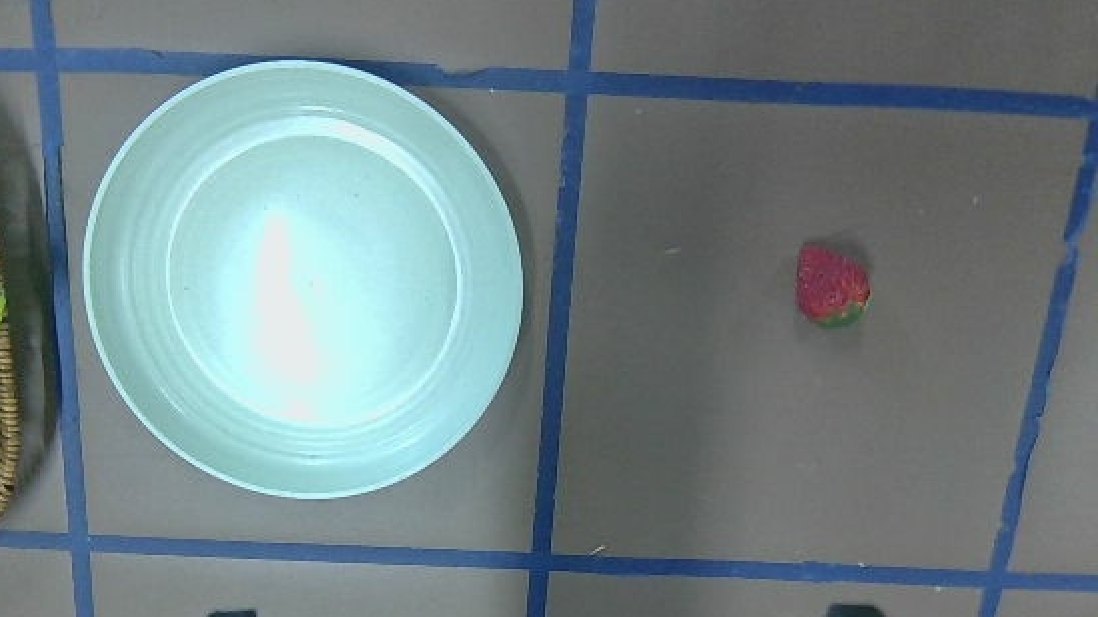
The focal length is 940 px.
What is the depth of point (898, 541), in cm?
48.2
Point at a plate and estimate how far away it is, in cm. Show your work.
Location: (303, 273)
Edges: (105, 180), (501, 378)
Size in pixels = √((501 - 105)² + (378 - 180)²) = 443 px
Physical size ≈ 19.6 cm
Distance = focal length · physical size / size in pixels = 940 · 19.6 / 443 = 41.6 cm
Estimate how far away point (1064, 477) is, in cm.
47.3
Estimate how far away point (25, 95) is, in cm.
42.3
